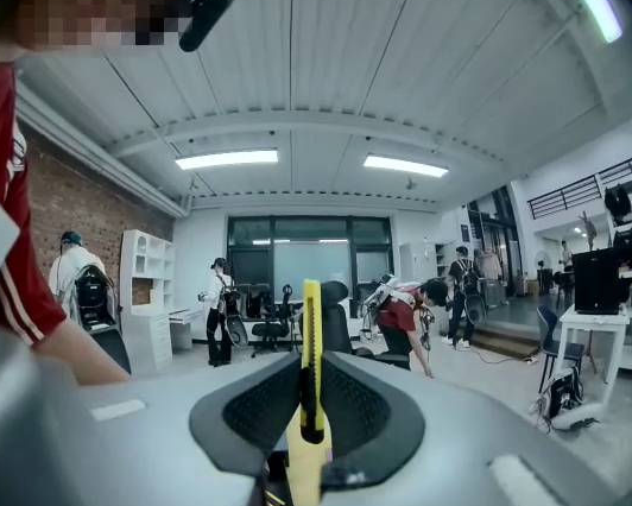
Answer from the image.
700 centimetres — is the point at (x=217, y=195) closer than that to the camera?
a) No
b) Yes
b)

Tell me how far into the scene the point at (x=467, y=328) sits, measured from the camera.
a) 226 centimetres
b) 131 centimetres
a)

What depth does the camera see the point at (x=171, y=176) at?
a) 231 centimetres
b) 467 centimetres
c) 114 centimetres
a)

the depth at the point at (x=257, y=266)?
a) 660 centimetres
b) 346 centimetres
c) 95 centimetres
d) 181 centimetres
b)

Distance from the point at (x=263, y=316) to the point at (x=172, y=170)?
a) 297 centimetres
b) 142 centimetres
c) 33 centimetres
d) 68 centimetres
a)

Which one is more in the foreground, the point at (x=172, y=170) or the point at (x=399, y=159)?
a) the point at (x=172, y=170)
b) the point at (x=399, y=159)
b)

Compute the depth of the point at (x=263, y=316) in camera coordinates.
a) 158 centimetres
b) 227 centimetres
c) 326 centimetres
c)

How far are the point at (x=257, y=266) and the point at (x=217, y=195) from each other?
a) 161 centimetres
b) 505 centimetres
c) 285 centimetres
a)

